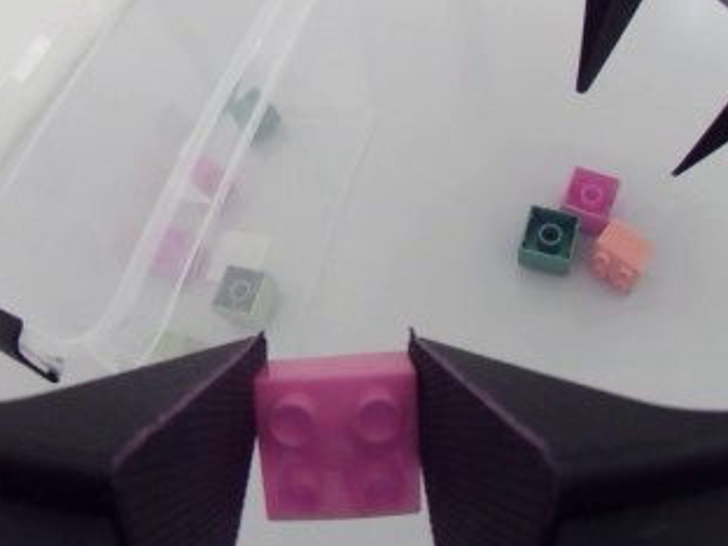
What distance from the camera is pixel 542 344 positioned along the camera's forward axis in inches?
11.31

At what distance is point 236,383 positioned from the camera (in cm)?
8.5

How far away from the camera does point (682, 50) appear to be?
1.131 feet

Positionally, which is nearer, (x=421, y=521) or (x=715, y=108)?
(x=421, y=521)

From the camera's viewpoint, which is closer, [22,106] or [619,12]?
[619,12]

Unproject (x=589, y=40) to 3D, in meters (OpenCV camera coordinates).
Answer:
(0.114, -0.112, 0.227)

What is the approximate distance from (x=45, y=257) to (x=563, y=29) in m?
0.423

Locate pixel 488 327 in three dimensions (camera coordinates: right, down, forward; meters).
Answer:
(0.072, 0.033, 0.300)

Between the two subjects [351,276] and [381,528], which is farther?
[351,276]

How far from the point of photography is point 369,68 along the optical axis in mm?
412

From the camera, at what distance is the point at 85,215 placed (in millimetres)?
311

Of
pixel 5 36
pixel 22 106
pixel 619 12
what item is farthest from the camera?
pixel 5 36

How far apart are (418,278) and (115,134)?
8.85 inches

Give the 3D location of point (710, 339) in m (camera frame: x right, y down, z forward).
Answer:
(0.201, 0.044, 0.259)

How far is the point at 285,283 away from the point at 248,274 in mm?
28

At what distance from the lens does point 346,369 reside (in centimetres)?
9.7

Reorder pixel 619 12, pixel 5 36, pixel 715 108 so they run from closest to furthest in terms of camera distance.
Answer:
pixel 619 12
pixel 715 108
pixel 5 36

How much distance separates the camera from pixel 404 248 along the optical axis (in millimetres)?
334

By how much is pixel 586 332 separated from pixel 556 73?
203mm

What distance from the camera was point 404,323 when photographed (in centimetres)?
31.3

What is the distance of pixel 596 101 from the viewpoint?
1.132ft

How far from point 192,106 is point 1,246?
0.642 feet

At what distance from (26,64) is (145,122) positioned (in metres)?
0.106
